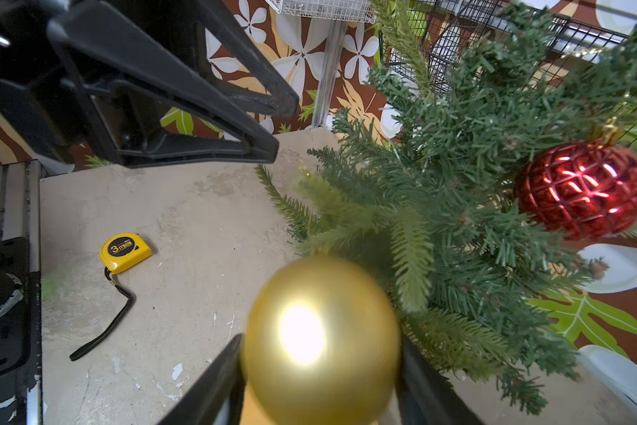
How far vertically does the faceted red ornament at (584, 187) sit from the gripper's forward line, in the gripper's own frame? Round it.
up by 0.04m
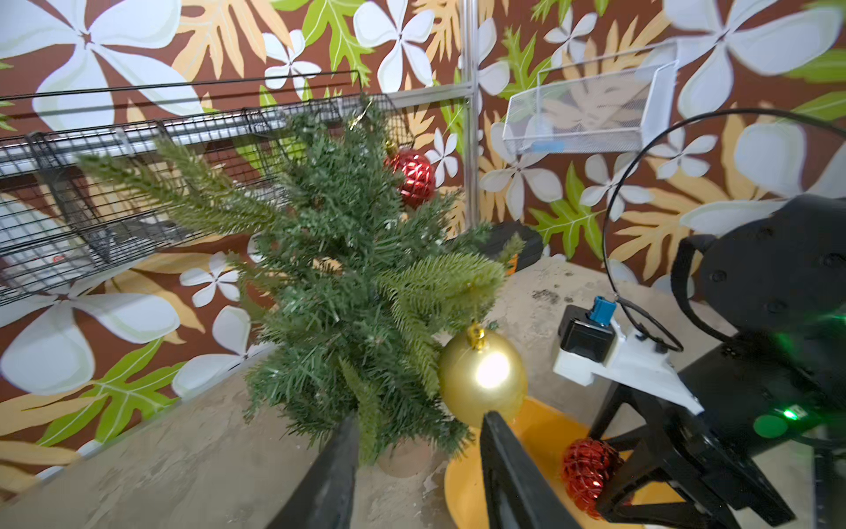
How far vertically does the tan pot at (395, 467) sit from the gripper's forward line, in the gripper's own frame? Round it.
down by 0.29m
